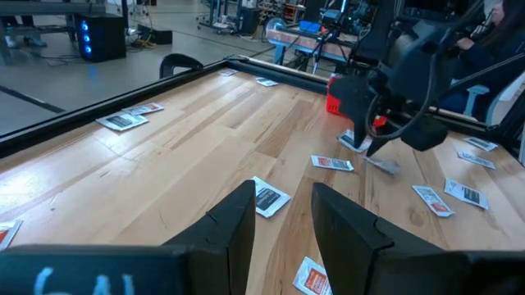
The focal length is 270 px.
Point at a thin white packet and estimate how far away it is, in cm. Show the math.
Location: (425, 192)
Edge pixels: (420, 186), (447, 216)
Apparent size = sqrt((447 - 420)^2 + (216 - 186)^2) = 40 px
Physical size: about 5.8 cm
Distance from the camera = focal length * physical size / apparent size = 270 * 5.8 / 40 = 39.1 cm
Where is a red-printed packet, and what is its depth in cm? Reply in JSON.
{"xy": [310, 282], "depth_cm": 23.8}
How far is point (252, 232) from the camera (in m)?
0.09
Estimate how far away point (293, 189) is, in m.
0.35
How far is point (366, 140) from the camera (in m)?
0.51
